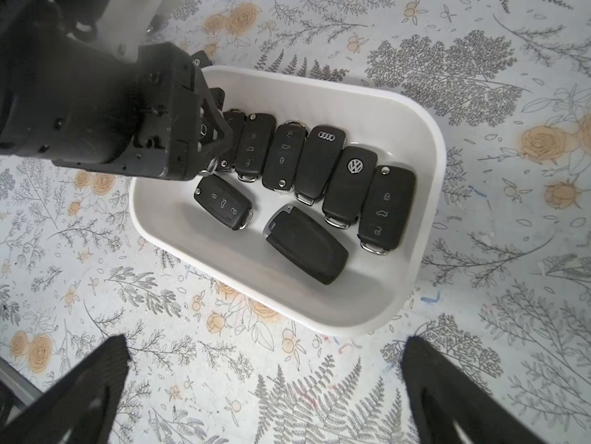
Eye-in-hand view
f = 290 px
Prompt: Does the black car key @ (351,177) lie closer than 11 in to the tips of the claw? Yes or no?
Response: yes

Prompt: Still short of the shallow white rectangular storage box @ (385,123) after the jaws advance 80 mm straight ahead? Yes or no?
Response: yes

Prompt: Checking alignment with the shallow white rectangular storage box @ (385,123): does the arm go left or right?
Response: right

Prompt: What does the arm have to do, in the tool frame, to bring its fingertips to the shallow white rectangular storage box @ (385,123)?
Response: 3.8 in to the right, 1.2 in up and 6.5 in forward

